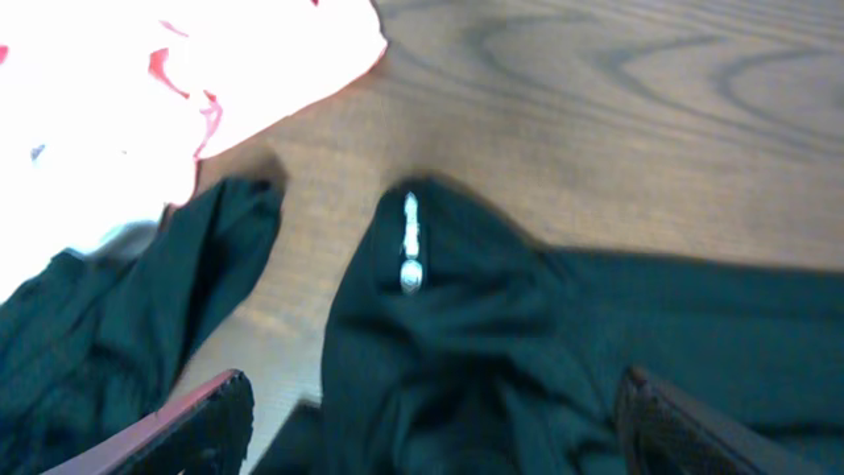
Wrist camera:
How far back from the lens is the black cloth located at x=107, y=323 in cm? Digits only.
25.5
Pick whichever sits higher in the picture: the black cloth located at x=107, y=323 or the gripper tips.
the black cloth located at x=107, y=323
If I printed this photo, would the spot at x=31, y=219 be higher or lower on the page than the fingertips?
higher
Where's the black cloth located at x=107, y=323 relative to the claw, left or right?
left
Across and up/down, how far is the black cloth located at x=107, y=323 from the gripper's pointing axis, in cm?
19.1 to the left, 8.7 down
